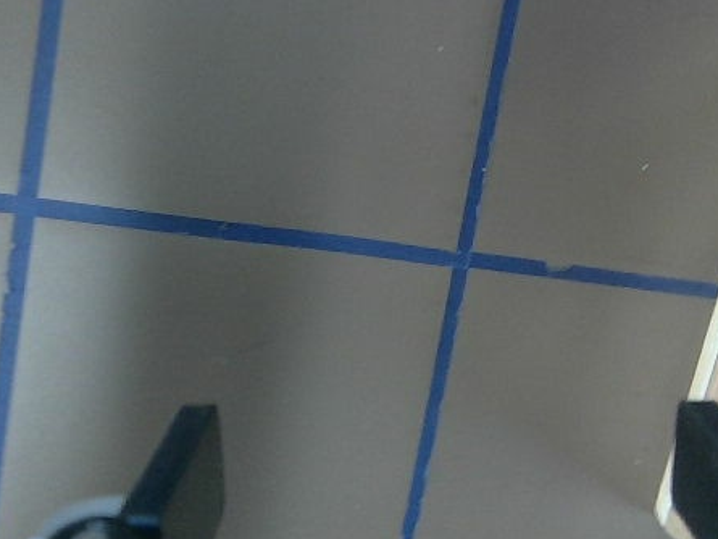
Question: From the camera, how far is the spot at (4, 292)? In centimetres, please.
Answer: 40.3 cm

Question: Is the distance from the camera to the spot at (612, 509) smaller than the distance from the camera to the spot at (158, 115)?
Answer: no

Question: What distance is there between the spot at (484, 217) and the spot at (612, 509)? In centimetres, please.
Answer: 21.6 cm

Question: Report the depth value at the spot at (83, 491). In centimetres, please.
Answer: 43.0 cm

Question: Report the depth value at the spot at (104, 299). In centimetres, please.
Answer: 41.2 cm

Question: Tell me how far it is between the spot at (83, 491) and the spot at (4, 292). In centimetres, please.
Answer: 11.9 cm

